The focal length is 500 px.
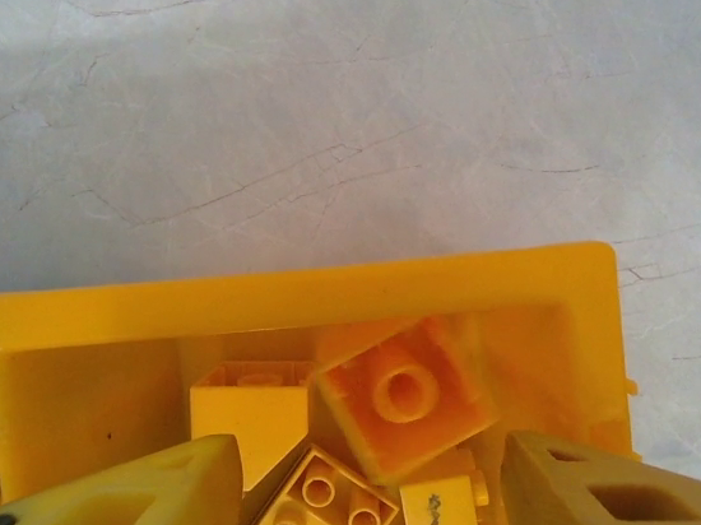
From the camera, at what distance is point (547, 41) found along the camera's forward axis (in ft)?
0.521

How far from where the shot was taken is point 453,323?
6.14 inches

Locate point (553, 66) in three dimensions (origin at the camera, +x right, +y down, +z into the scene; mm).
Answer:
(65, -63, 159)

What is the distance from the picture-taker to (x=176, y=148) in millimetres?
166

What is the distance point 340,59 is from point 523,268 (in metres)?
0.106

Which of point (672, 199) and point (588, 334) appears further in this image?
point (672, 199)

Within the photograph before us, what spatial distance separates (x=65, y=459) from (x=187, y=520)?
5.2cm

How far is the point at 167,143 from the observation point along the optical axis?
16.6 centimetres

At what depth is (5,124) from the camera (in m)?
0.168

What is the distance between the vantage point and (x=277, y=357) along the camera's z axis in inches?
6.20

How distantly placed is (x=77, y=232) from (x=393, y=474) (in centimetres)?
12.7

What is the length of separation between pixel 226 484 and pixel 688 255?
6.15 inches

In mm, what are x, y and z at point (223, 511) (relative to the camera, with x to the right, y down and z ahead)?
(-21, 42, 83)

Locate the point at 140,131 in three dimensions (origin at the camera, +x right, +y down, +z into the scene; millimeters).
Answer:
(-69, -43, 166)

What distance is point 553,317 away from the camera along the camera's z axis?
0.297 ft

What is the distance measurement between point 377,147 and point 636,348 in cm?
10.7

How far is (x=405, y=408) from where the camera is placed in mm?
126

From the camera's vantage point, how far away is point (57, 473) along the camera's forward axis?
0.329 feet

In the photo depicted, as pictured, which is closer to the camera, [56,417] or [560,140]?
[56,417]

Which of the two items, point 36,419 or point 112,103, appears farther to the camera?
point 112,103

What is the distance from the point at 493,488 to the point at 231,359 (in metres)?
0.087
